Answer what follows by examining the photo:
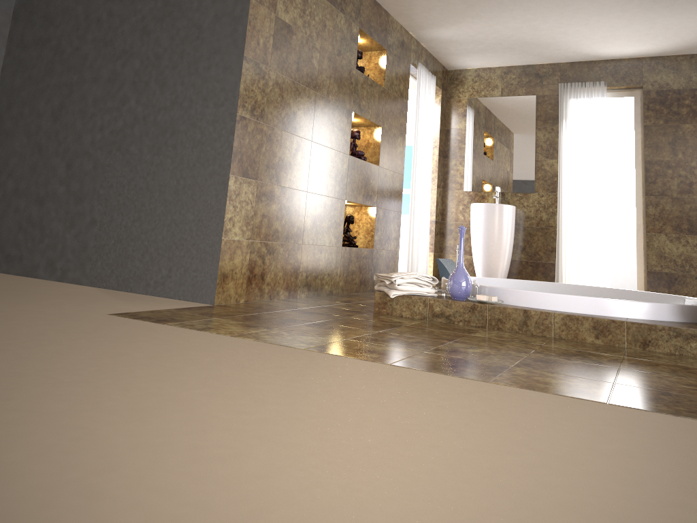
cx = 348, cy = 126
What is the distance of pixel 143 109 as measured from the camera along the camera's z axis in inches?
148

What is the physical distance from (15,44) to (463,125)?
4526 millimetres

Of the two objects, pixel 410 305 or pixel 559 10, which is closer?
pixel 410 305

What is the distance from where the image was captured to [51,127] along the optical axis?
414 cm

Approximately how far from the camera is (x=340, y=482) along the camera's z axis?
96cm

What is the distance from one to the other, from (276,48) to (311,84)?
47 centimetres

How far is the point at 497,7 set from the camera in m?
5.12

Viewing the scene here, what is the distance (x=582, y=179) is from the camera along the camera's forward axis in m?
6.07

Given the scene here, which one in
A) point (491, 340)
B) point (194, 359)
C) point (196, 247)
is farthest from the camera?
point (196, 247)

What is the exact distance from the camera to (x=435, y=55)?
6519 mm

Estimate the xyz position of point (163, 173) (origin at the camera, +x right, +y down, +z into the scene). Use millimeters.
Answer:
(-1125, 286, 3568)

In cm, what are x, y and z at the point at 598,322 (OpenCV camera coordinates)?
(123, 97, 289)

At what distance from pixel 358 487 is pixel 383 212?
14.1 feet

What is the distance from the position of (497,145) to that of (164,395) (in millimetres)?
5579

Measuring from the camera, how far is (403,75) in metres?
5.72

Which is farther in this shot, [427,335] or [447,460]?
[427,335]

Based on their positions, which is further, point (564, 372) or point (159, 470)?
point (564, 372)

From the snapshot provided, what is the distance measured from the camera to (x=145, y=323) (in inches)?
95.3

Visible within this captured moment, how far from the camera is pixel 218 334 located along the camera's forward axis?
2284 millimetres

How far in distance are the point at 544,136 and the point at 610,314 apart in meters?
3.51

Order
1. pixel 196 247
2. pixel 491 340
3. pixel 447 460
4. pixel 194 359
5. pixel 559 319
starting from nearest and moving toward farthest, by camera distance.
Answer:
pixel 447 460, pixel 194 359, pixel 491 340, pixel 559 319, pixel 196 247

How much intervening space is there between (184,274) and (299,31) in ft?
5.72

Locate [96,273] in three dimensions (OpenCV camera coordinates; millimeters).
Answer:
(-1561, 911, 3642)
